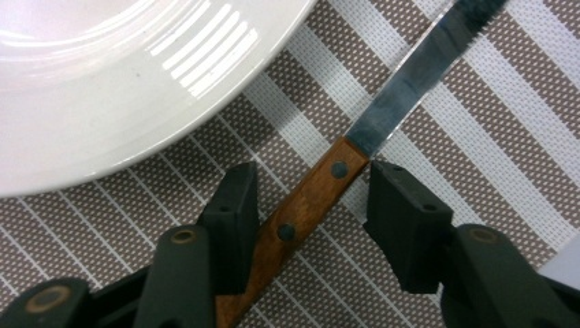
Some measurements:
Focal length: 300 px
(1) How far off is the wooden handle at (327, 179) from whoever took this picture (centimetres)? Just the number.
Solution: 9.6
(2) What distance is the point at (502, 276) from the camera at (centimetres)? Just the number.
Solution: 5.3
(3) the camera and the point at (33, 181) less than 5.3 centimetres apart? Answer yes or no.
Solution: No
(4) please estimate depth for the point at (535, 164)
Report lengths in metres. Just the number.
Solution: 0.111
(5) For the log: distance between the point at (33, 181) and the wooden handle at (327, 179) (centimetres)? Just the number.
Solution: 8.6
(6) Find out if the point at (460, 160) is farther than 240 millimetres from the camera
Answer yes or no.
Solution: No
